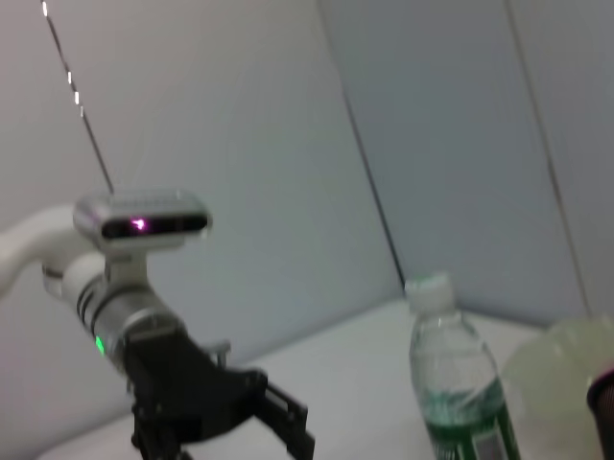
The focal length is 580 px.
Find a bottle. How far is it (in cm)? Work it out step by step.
Location: (460, 393)
Endpoints: (413, 385), (494, 362)
Size in the image = sqrt((494 - 413)^2 + (385 - 362)^2) = 84 px
Physical size: about 5.8 cm
Depth = focal length * physical size / size in the image = 580 * 5.8 / 84 = 40.0 cm
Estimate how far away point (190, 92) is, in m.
0.856
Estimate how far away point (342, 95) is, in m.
0.956
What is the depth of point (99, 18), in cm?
80.6
